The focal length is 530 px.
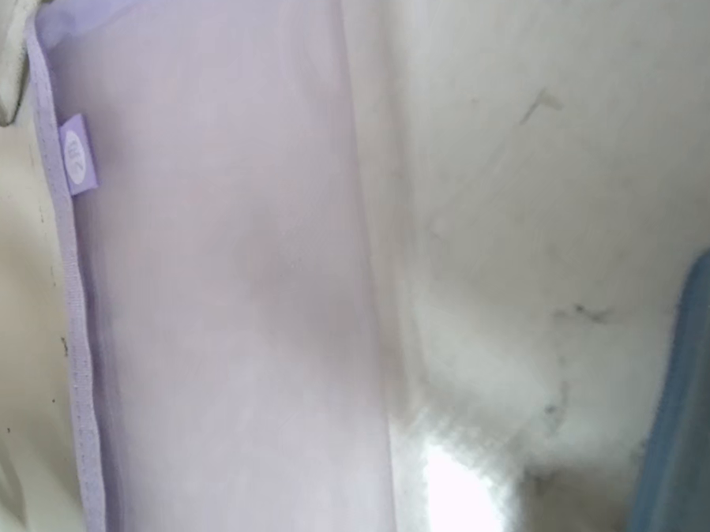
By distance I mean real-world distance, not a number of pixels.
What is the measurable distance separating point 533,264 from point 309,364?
2.11 inches

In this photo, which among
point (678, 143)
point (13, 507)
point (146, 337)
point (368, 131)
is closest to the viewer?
point (678, 143)

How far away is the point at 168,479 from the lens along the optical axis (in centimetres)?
15.7

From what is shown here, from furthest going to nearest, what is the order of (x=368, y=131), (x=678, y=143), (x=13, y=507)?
(x=13, y=507) → (x=368, y=131) → (x=678, y=143)

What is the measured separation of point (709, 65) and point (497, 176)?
0.032 meters

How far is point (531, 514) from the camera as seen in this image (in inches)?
4.42

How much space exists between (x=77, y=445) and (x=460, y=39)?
18.4cm

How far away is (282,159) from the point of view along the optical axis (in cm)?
12.7

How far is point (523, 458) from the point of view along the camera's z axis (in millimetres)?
113

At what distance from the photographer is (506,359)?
0.369 feet

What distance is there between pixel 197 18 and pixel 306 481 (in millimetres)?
115

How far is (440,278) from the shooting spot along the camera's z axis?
0.382 feet

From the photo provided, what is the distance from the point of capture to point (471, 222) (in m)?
0.112

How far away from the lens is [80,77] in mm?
165

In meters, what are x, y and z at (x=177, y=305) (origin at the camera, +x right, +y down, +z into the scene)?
(-0.052, 0.011, 0.148)

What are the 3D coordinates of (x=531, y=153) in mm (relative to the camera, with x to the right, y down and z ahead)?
(30, -19, 106)

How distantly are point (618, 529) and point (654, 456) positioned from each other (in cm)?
1.5

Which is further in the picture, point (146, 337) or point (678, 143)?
point (146, 337)

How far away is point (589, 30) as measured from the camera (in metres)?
0.100

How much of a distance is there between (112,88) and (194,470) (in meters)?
0.113

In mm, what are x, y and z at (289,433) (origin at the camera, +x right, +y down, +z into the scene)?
(-17, 40, 134)

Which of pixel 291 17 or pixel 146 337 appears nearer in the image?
pixel 291 17
